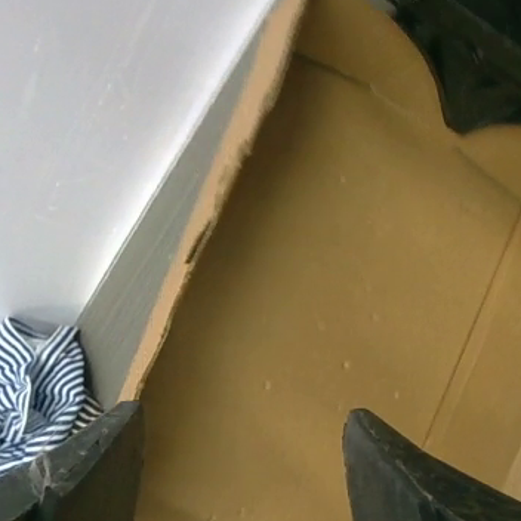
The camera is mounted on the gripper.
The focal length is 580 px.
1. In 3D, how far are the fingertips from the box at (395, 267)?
0.200m.
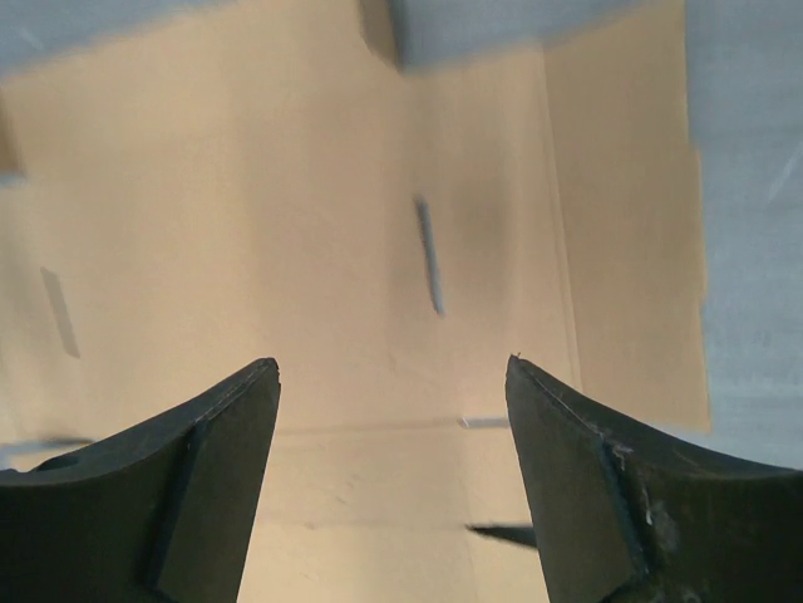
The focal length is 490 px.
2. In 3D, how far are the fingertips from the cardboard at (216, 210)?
0.179m.
